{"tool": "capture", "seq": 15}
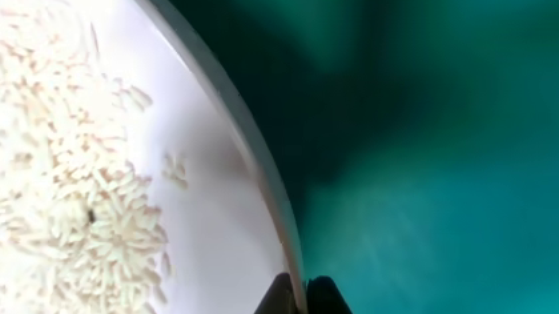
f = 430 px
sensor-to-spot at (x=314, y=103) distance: 0.109 metres
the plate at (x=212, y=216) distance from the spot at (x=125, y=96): 0.039 metres
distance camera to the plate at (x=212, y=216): 0.122 metres
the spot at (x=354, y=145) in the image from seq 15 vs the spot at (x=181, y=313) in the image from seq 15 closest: the spot at (x=354, y=145) in the image from seq 15
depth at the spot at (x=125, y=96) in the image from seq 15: 0.114 metres
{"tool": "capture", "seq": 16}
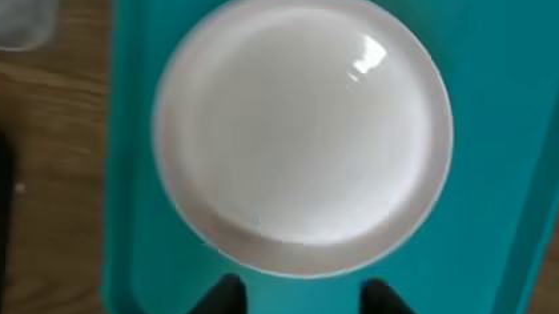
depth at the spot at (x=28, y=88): 0.297 metres
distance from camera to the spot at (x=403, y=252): 0.314 metres
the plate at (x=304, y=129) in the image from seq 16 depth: 0.288 metres
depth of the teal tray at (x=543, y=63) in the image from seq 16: 0.270 metres
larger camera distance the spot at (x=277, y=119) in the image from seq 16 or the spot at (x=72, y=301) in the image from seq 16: the spot at (x=72, y=301) in the image from seq 16
